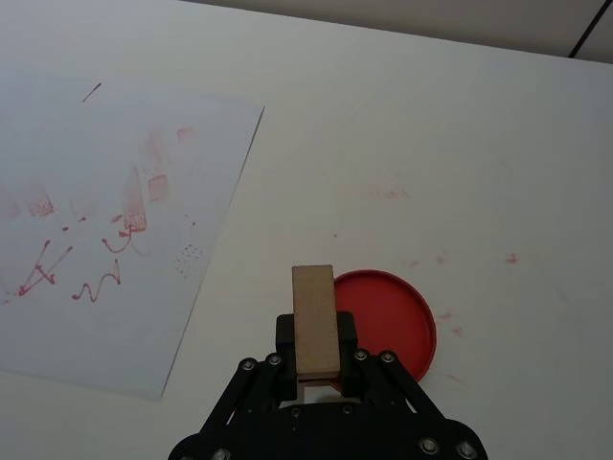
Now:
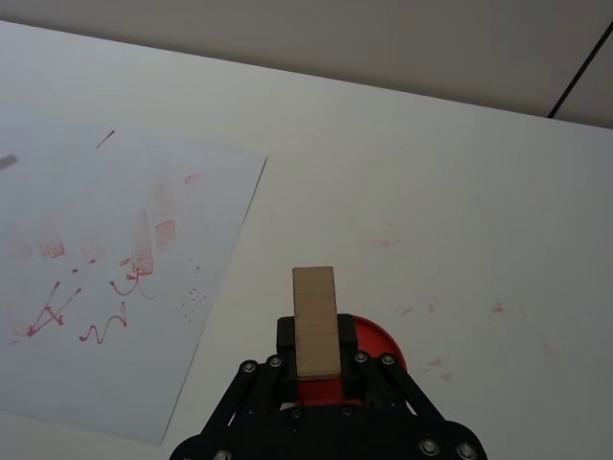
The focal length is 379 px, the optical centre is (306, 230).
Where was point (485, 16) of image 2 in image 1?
out of view
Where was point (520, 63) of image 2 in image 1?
out of view
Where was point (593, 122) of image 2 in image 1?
out of view
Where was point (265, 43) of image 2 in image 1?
out of view
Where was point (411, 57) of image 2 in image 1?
out of view
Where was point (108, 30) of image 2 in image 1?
out of view
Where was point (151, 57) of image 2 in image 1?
out of view
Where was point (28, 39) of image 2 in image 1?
out of view
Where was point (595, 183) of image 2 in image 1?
out of view
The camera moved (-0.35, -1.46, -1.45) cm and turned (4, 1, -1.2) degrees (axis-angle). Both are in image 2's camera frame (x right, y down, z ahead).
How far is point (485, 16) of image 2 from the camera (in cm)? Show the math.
Match in image 1: out of view, so can't triangulate
Depth ≈ 28.9 cm
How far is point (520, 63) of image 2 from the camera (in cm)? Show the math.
Match in image 1: out of view, so can't triangulate
Depth ≈ 30.9 cm
